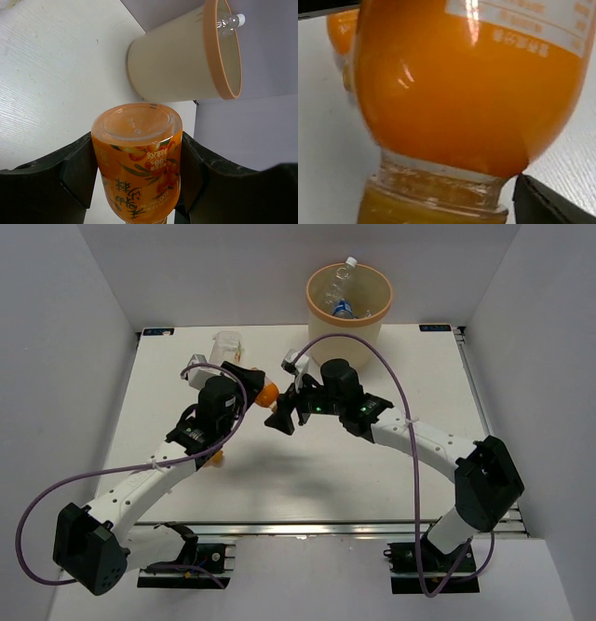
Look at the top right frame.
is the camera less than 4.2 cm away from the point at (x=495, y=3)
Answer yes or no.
No
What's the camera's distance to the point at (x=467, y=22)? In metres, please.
Approx. 0.098 m
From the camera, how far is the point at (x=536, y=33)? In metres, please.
Approx. 0.102 m
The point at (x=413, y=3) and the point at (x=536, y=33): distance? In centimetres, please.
Approx. 2.8 cm
